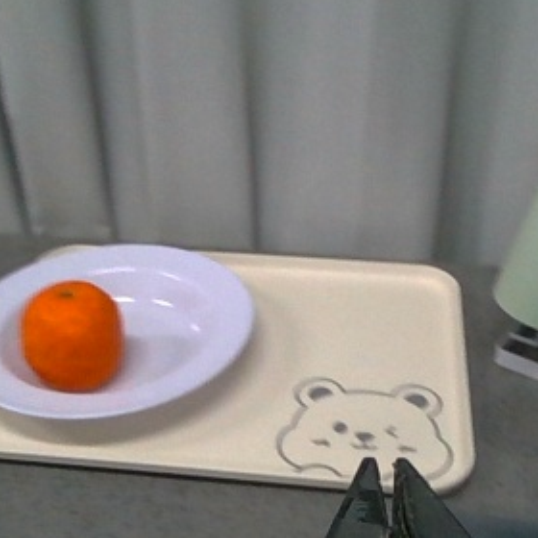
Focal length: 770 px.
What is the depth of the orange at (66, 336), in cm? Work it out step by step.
True size ≈ 6.7 cm
Edges: (22, 336), (122, 336)
Size in pixels = 122 - 22 = 100 px
Distance from the camera = focal length × true size / size in pixels = 770 × 6.7 / 100 = 51.6 cm
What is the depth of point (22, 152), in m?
0.704
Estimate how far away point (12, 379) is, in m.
0.529
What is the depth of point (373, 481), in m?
0.096
